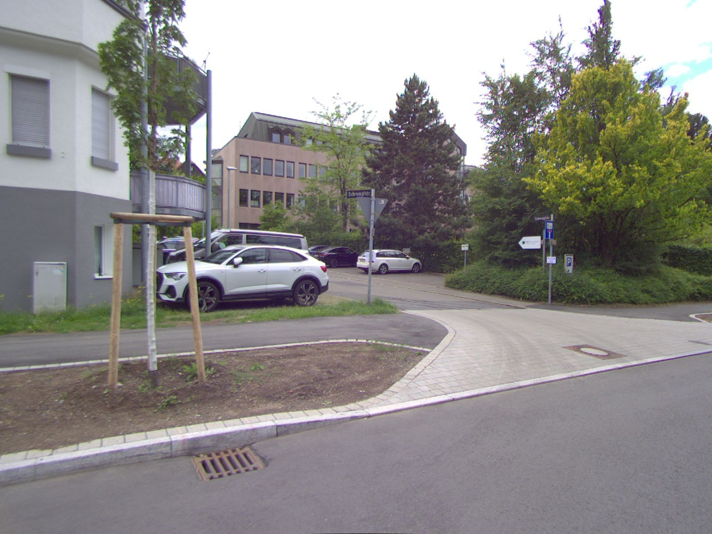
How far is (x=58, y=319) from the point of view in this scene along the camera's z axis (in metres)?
8.07

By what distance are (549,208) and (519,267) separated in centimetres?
251

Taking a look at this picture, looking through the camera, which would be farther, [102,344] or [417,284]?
[417,284]

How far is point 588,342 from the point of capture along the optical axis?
26.6 ft

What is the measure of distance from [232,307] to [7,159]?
5.07 metres

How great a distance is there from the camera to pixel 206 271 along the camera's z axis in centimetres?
1012

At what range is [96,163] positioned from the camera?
32.3 ft

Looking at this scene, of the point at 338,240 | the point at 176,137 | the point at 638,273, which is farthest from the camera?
the point at 338,240

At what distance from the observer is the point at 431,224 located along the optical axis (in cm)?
2889

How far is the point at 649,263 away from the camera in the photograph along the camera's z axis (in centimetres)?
1904

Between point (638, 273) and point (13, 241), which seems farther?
point (638, 273)

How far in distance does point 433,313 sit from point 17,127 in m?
9.58

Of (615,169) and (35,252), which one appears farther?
(615,169)

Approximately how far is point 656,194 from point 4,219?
19499 millimetres

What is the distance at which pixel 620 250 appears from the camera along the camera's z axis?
715 inches

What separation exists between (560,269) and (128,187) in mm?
14193

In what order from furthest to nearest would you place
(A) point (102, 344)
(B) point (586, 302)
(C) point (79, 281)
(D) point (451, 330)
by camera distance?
1. (B) point (586, 302)
2. (C) point (79, 281)
3. (D) point (451, 330)
4. (A) point (102, 344)

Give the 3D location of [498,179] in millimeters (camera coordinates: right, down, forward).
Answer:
(6260, -3695, 19118)

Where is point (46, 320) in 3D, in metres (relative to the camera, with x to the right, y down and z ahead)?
(-5.58, 0.93, 8.05)

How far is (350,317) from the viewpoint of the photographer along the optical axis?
30.5ft

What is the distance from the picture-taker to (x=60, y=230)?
906 cm

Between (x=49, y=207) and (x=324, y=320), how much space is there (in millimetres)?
5905

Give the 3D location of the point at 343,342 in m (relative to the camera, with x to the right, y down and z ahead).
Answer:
(-0.20, 1.18, 7.09)
